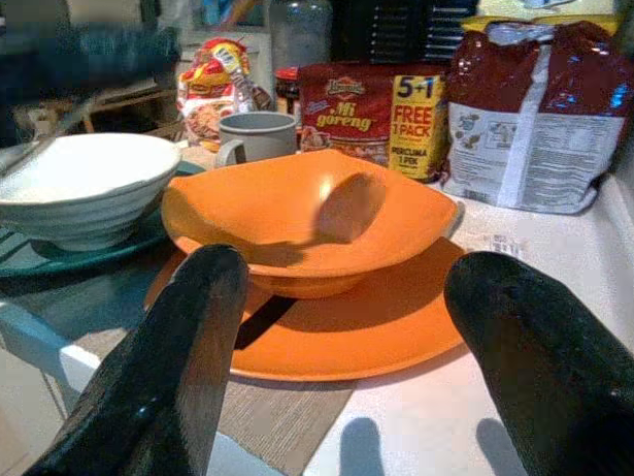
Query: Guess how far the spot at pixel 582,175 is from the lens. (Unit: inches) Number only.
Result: 15.2
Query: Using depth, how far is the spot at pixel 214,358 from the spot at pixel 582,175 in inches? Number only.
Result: 16.3
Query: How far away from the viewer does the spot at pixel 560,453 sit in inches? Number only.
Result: 2.6
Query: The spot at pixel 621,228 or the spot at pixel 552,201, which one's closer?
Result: spot at pixel 621,228
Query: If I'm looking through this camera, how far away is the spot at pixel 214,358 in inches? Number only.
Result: 3.1
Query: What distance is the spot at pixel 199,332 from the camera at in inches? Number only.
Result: 2.7
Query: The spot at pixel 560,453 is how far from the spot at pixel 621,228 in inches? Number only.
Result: 13.1
